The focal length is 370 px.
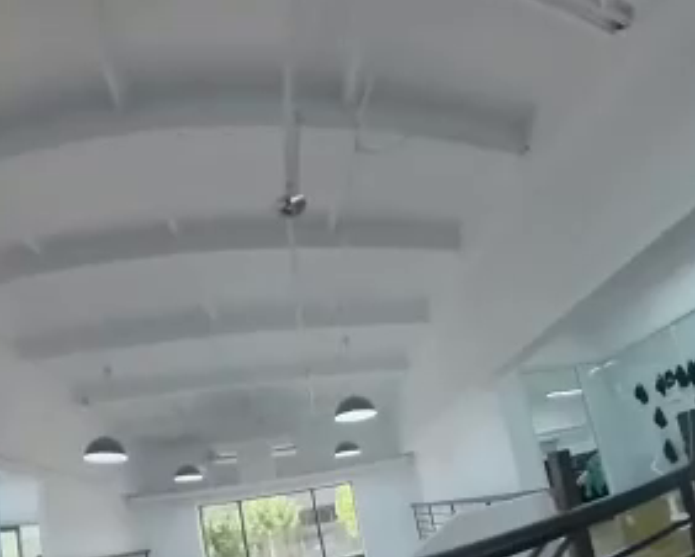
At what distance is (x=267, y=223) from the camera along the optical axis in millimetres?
3706

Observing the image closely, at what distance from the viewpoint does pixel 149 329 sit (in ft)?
15.29

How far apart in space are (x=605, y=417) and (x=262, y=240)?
164.43 inches

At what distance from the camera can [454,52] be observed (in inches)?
88.86

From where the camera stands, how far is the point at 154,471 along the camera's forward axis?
598.8 cm

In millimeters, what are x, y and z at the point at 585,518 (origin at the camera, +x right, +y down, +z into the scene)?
(756, 794, 886)

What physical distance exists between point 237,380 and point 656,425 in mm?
5659

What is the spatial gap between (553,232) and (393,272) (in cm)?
227.1

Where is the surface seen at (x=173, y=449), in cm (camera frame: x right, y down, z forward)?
(-313.8, 267.7, 616.6)

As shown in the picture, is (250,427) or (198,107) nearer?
(198,107)

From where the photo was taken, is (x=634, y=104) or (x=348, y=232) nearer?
(x=634, y=104)

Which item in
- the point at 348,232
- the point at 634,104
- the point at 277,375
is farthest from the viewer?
the point at 277,375

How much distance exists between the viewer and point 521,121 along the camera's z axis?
8.781 ft

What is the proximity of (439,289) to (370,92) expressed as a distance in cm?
271.1

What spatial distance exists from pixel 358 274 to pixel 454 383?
1.69 m

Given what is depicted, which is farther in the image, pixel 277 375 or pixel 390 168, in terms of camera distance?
pixel 277 375

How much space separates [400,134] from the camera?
102.32 inches

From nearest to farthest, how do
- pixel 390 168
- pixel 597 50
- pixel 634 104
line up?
1. pixel 634 104
2. pixel 597 50
3. pixel 390 168

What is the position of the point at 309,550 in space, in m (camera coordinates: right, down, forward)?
(-0.924, 4.197, 5.161)

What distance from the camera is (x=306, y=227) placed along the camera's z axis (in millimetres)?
3768

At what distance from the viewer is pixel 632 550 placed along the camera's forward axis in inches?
32.05

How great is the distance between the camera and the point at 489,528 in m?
1.99

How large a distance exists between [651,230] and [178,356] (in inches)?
213.91
